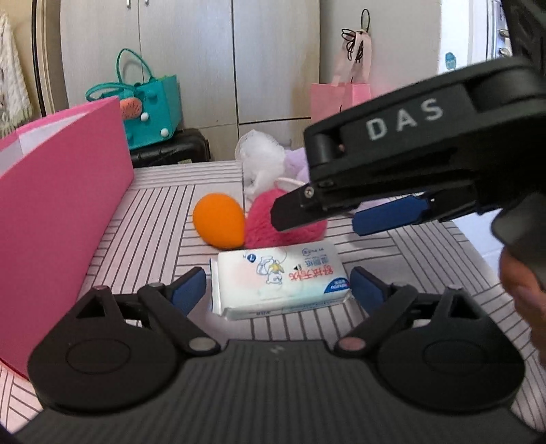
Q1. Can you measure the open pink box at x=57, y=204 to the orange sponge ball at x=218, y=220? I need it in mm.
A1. 126

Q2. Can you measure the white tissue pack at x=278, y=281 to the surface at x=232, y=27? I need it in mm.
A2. 958

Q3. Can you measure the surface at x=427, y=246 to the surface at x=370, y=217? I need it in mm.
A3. 89

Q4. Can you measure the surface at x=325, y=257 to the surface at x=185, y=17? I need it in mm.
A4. 971

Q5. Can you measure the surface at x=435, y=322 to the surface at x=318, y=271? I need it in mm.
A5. 95

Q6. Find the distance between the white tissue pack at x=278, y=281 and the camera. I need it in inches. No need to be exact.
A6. 6

